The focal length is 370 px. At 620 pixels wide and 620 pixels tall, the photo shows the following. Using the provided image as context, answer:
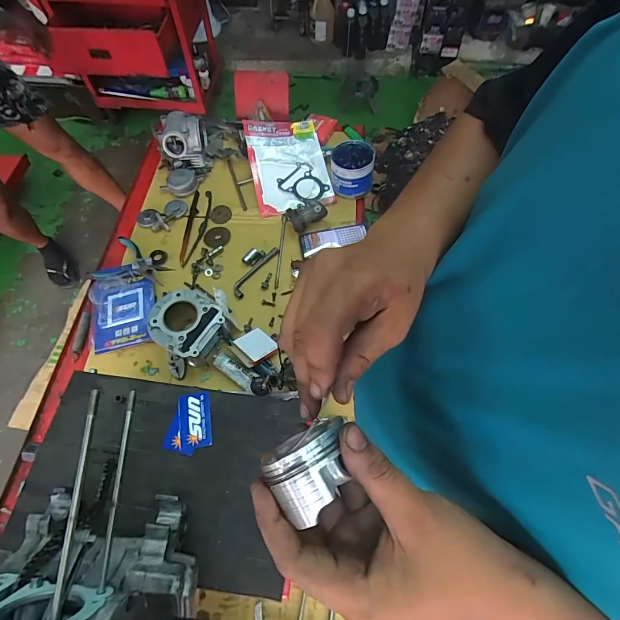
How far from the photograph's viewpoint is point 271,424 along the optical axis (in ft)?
1.653

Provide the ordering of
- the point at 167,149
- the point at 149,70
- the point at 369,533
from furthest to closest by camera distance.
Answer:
the point at 149,70, the point at 167,149, the point at 369,533

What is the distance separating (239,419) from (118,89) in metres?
2.109

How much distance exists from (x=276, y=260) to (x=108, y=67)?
57.68 inches

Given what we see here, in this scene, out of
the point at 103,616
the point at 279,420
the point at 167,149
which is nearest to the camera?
the point at 103,616

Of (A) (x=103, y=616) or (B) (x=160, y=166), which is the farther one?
(B) (x=160, y=166)

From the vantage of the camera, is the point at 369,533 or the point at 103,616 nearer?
the point at 369,533

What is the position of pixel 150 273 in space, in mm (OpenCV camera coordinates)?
(-342, -78, 789)

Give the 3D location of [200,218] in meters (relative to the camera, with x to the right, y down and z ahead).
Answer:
(-0.264, -0.221, 0.887)

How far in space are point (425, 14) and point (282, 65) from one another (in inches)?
36.47

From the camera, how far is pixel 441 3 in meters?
2.155

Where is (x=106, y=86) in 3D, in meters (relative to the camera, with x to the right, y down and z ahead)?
(-1.031, -1.132, 1.862)

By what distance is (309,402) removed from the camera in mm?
234

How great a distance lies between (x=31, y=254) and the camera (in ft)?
5.281

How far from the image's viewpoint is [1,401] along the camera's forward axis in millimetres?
1376

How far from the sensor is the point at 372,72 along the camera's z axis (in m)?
2.330

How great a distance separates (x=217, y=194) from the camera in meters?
0.916

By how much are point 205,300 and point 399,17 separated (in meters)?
2.425

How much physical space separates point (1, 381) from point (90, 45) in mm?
1391

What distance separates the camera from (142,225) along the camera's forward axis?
874 millimetres

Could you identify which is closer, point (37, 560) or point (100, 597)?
point (100, 597)

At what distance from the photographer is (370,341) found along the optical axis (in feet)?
0.744

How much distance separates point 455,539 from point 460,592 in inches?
0.90
